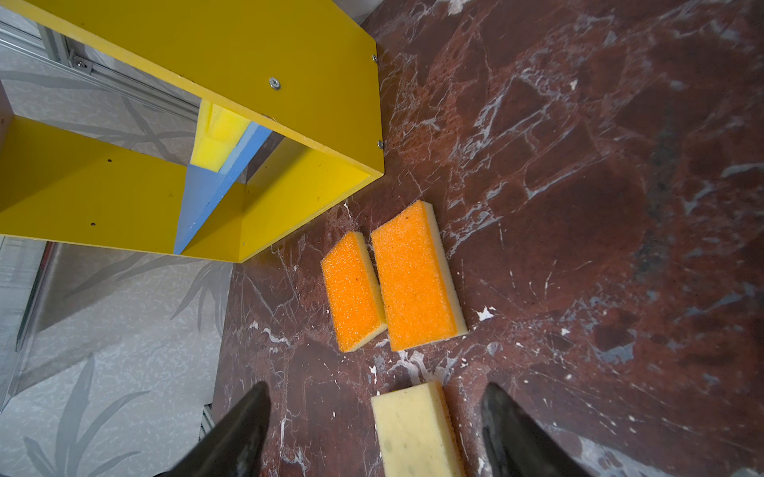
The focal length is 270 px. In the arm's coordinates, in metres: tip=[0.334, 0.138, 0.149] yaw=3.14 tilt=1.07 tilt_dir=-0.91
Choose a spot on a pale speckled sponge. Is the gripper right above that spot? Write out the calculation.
Pale speckled sponge: pixel (415, 431)
Where the gripper would land: (522, 361)
Offset right in the picture: about -0.081 m
Offset up in the picture: about -0.053 m
Picture right, in the arm's axes = (cos(yaw), sin(yaw)) = (cos(3.14), sin(3.14)) = (-1.000, 0.002)
Picture up, in the arm's axes = (-sin(yaw), cos(yaw)) = (-0.002, -1.000)
Move = offset right * picture right + offset up * picture up = -0.081 * (-1.000, 0.002) + (-0.053) * (-0.002, -1.000) = (0.081, 0.053) m
Target = tip + move = (0.334, 0.138) + (0.081, 0.053) = (0.415, 0.191) m
Length of the move = sqrt(0.081^2 + 0.053^2) = 0.097 m
Lined up (within 0.02 m)? 0.097 >= 0.02, so no
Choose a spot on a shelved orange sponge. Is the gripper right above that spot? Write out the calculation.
Shelved orange sponge: pixel (423, 310)
Where the gripper would land: (522, 361)
Offset right in the picture: about -0.066 m
Offset up in the picture: about 0.034 m
Picture right, in the arm's axes = (cos(yaw), sin(yaw)) = (cos(3.14), sin(3.14)) = (-1.000, 0.002)
Picture up, in the arm's axes = (-sin(yaw), cos(yaw)) = (-0.002, -1.000)
Move = offset right * picture right + offset up * picture up = -0.066 * (-1.000, 0.002) + 0.034 * (-0.002, -1.000) = (0.066, -0.034) m
Target = tip + move = (0.334, 0.138) + (0.066, -0.034) = (0.400, 0.104) m
Length of the move = sqrt(0.066^2 + (-0.034)^2) = 0.074 m
Lined up (within 0.02 m)? 0.074 >= 0.02, so no
